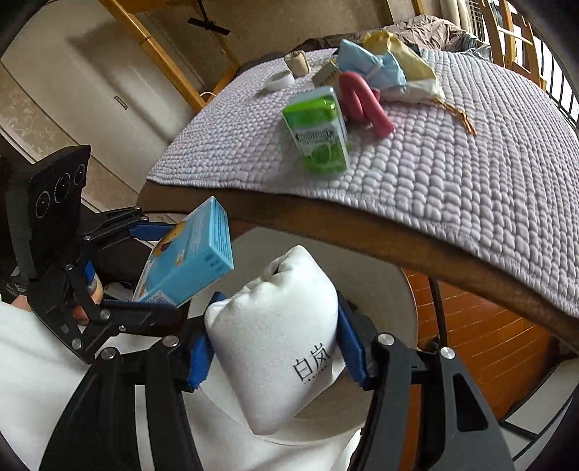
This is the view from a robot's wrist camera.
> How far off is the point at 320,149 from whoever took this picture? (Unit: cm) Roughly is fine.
Around 15 centimeters
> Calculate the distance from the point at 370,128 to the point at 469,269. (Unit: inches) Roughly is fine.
Around 6 inches
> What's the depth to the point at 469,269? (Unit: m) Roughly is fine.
Around 0.10 meters
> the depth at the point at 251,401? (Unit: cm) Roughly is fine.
Around 8 centimeters
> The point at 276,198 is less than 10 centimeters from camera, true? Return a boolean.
False
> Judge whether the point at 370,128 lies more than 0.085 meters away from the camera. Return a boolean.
True
